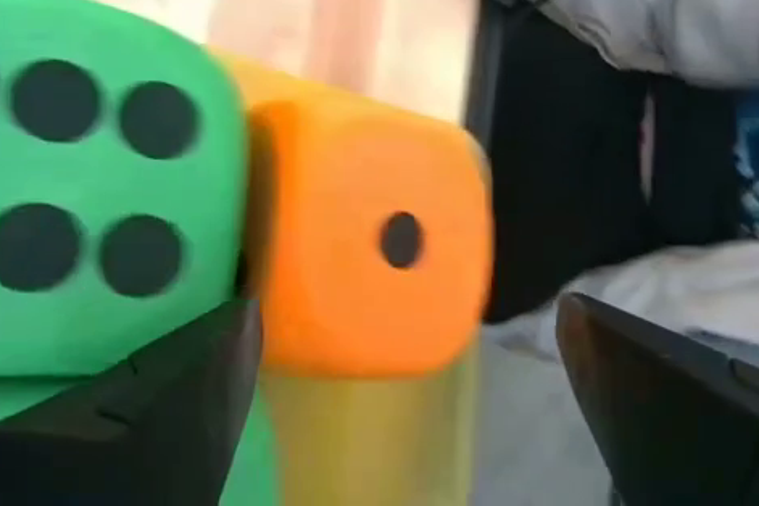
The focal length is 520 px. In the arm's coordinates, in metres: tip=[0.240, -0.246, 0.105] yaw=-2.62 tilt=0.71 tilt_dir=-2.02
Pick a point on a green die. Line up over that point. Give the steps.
Green die: pixel (33, 190)
Going straight down, the gripper lands at: (334, 297)
Error right in the image ≈ -0.068 m
Error up in the image ≈ 0.025 m
Image right, in the arm's axes = (cos(yaw), sin(yaw)) = (cos(-2.62), sin(-2.62)) = (-0.867, -0.498)
Image up, in the arm's axes = (-sin(yaw), cos(yaw)) = (0.498, -0.867)
Move = error right · image right + error up · image up = -0.068 · (-0.867, -0.498) + 0.025 · (0.498, -0.867) = (0.071, 0.012) m
Goal = tip + move = (0.240, -0.246) + (0.071, 0.012) = (0.311, -0.234) m
Distance to move = √(0.071² + 0.012²) = 0.072 m
Lined up already (within 0.02 m)? 0.072 ≥ 0.02, so no
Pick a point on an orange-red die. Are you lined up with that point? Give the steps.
Orange-red die: pixel (369, 248)
Going straight down, the gripper lands at: (334, 297)
Error right in the image ≈ 0.011 m
Error up in the image ≈ 0.013 m
Image right, in the arm's axes = (cos(yaw), sin(yaw)) = (cos(-2.62), sin(-2.62)) = (-0.867, -0.498)
Image up, in the arm's axes = (-sin(yaw), cos(yaw)) = (0.498, -0.867)
Move = error right · image right + error up · image up = 0.011 · (-0.867, -0.498) + 0.013 · (0.498, -0.867) = (-0.003, -0.017) m
Goal = tip + move = (0.240, -0.246) + (-0.003, -0.017) = (0.237, -0.263) m
Distance to move = √((-0.003)² + (-0.017)²) = 0.017 m
Lined up (within 0.02 m)? 0.017 < 0.02, so yes
